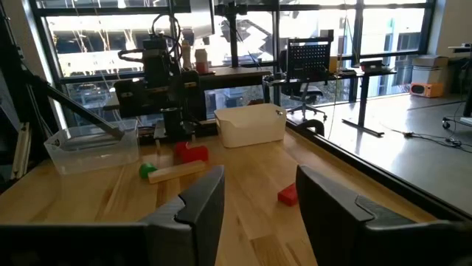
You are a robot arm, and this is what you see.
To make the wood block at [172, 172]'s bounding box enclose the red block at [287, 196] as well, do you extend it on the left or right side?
right
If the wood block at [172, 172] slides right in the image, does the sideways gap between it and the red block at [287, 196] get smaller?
yes
